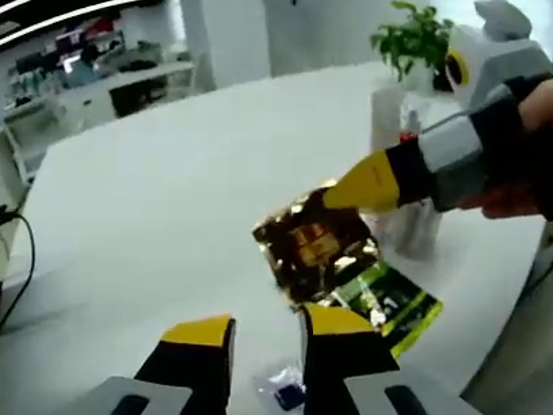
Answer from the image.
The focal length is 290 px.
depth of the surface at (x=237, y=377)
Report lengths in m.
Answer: 0.23 metres
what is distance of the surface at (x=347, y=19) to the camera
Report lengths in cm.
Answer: 249 centimetres
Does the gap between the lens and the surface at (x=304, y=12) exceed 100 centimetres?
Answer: yep
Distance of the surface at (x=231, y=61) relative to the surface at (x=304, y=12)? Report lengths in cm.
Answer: 116 centimetres
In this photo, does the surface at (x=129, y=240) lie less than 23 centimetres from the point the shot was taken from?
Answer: nope
